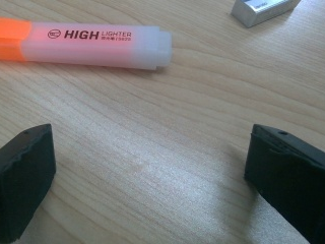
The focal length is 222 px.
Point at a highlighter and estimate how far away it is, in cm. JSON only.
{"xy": [63, 41], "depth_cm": 11.9}
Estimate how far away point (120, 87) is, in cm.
12.1
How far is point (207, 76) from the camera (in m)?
0.124
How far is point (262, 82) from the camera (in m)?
0.122
